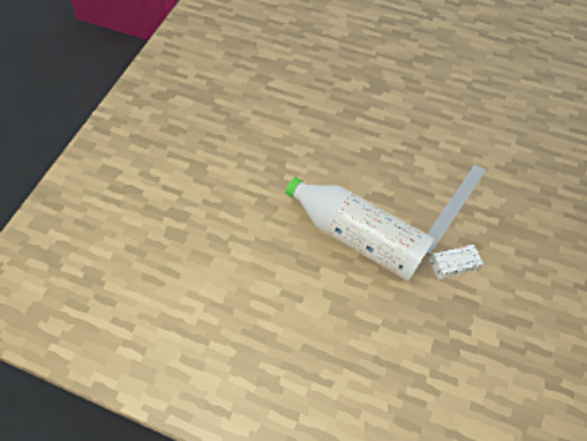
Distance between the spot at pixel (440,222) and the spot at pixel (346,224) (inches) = 6.6
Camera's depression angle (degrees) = 57
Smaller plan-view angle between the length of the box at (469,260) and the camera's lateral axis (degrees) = 17
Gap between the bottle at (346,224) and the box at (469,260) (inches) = 0.3
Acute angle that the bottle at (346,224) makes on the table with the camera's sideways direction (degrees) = 33
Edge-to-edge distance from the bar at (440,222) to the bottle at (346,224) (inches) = 0.5
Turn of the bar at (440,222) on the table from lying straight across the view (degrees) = 56
